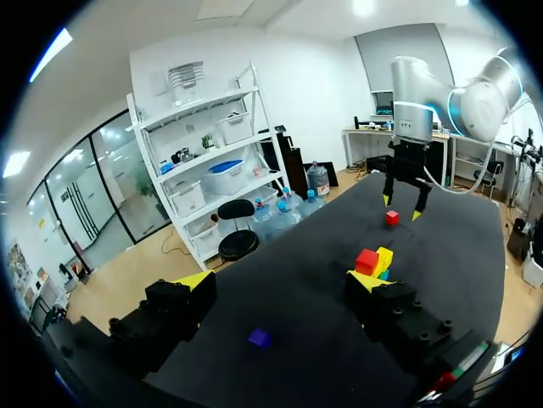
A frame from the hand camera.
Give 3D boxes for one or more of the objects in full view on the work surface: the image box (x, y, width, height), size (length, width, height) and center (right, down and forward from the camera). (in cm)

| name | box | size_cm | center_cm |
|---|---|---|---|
| blue cube | [249, 329, 22, 19] | [3.0, 2.9, 3.1] | [-2.0, 25.0, 25.8] |

